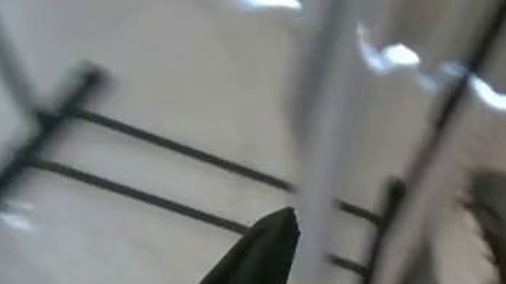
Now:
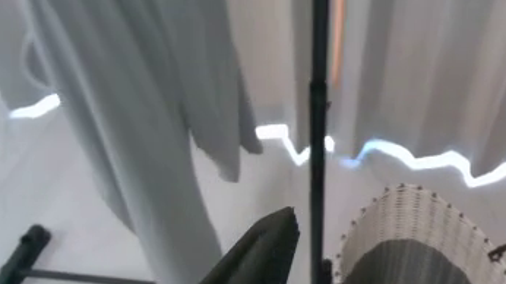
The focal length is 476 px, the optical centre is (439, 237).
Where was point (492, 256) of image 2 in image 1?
out of view
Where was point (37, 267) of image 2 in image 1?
[88, 110]
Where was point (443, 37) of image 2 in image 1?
out of view
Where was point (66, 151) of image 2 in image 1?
out of view
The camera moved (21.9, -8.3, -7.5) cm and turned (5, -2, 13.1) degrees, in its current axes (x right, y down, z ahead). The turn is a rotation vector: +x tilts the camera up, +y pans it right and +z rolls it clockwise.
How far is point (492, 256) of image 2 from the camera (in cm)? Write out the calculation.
In image 1: out of view, so can't triangulate
Estimated depth ≈ 90.3 cm
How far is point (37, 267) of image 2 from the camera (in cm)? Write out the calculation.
In image 1: (88, 110)
Lens distortion: too large to triangulate
Estimated depth ≈ 115.3 cm
